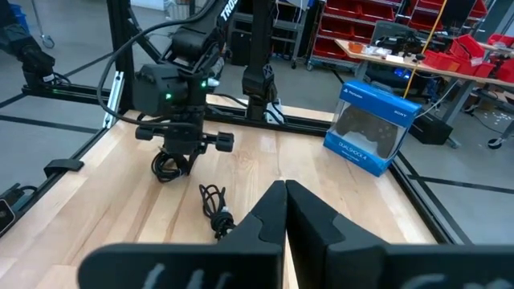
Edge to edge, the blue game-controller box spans 17.1 cm.
